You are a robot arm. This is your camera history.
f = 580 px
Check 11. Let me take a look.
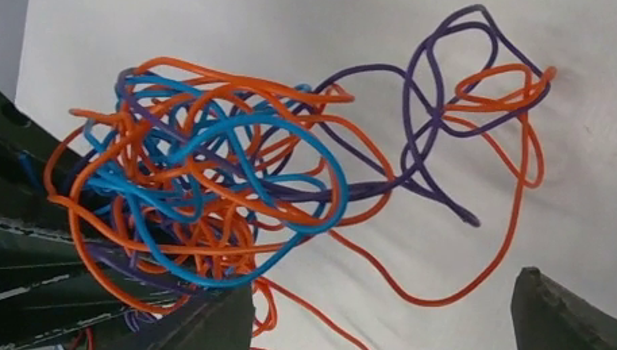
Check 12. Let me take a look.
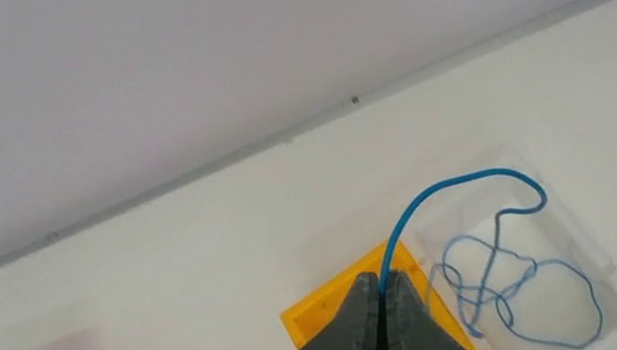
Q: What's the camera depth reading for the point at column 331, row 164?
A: The depth is 626 millimeters.
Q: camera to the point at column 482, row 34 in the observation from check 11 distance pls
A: Looks like 210 millimeters.
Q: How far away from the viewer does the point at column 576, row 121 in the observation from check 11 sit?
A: About 181 millimeters.
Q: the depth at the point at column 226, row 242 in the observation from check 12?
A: The depth is 638 millimeters.
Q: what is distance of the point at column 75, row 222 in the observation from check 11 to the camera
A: It's about 183 millimeters away.
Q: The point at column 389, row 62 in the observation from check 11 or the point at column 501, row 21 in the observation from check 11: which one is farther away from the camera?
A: Looks like the point at column 389, row 62 in the observation from check 11.
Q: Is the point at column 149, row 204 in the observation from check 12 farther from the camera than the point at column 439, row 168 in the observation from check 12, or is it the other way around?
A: That's the point at column 149, row 204 in the observation from check 12.
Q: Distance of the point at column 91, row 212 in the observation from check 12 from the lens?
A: 721 millimeters or so.
